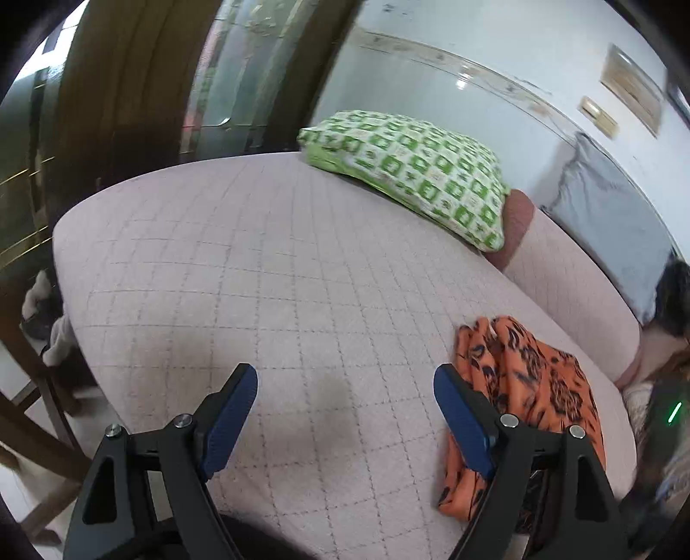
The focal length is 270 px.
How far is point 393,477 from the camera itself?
15.4 cm

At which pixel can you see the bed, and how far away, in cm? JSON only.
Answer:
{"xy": [259, 267], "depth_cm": 25.9}

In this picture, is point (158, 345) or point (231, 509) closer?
point (231, 509)

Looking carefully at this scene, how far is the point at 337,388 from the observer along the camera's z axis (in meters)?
0.195

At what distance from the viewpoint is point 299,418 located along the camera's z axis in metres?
0.165

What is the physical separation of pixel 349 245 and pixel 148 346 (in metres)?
0.275

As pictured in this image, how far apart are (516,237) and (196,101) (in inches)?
40.31

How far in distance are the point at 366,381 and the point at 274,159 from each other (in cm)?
52.7

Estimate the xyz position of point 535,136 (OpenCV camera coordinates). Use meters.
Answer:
(0.684, -0.566, 0.627)

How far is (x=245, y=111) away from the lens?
72.5 cm

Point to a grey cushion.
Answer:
(613, 220)

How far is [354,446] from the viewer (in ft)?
0.536

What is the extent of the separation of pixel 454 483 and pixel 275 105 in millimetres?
1130

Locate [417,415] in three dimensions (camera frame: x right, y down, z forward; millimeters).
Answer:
(62, 101, 201)

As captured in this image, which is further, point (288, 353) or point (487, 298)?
point (487, 298)

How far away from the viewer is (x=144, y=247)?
21.4cm

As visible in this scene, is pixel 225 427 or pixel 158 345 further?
pixel 158 345

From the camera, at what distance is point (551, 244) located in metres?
0.568

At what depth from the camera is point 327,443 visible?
0.159 metres
